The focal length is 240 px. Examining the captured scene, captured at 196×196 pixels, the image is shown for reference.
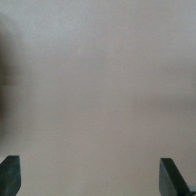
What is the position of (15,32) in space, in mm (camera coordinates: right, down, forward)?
(-217, -172, 616)

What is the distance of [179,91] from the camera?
0.617 meters

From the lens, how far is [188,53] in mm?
592

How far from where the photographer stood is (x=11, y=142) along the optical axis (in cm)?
69.3

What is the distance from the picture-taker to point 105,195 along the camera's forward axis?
2.326ft

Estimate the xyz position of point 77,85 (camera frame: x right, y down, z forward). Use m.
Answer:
(-0.053, -0.034, 0.635)

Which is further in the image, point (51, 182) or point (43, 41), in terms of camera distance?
point (51, 182)

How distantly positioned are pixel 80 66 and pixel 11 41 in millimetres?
195

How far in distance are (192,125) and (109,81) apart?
25.4 centimetres

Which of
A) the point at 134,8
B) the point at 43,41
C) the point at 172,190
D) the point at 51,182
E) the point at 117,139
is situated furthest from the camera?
the point at 51,182

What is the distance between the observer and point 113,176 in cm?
69.1

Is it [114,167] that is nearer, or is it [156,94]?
[156,94]

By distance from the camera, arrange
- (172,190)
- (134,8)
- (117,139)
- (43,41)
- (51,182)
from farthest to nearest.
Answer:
(51,182) > (117,139) > (43,41) > (134,8) > (172,190)

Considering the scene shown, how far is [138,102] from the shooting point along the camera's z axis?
632 mm

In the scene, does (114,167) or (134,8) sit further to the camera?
(114,167)

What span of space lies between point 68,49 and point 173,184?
0.534 meters

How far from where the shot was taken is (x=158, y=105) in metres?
0.631

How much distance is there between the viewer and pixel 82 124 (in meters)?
0.661

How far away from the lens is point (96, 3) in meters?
0.581

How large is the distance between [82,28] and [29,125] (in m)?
0.307

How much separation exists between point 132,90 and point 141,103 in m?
0.043

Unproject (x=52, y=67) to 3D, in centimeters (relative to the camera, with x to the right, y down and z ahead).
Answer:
(-12.2, -8.2, 63.0)

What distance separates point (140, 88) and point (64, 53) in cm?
21.9
